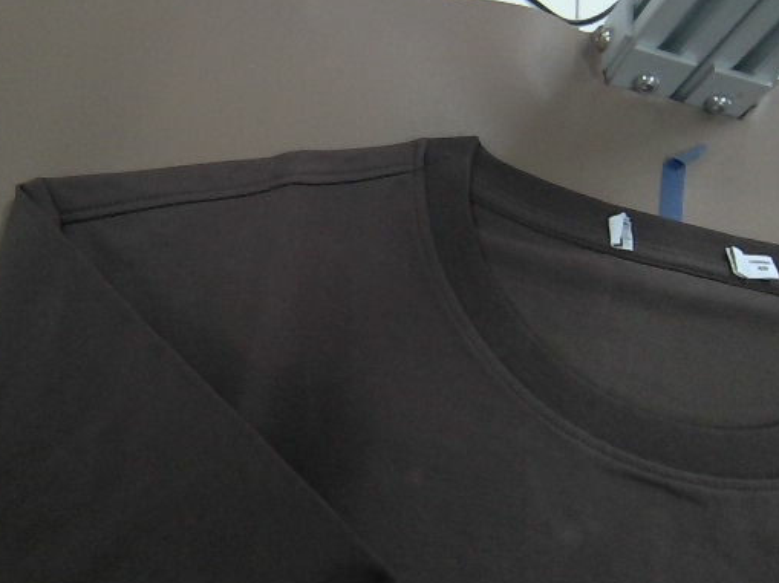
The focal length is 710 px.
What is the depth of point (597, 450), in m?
0.234
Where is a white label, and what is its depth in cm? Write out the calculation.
Position in the image: (747, 267)
Edges: (729, 259), (778, 273)
Apparent size = sqrt((778 - 729)^2 + (273 - 259)^2) = 51 px
Real size ≈ 2.0 cm
Distance from the camera = focal length * real size / apparent size = 710 * 2.0 / 51 = 27.8 cm
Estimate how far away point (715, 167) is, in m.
0.296
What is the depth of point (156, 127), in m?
0.256
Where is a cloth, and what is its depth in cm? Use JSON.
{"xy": [308, 397], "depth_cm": 22.4}
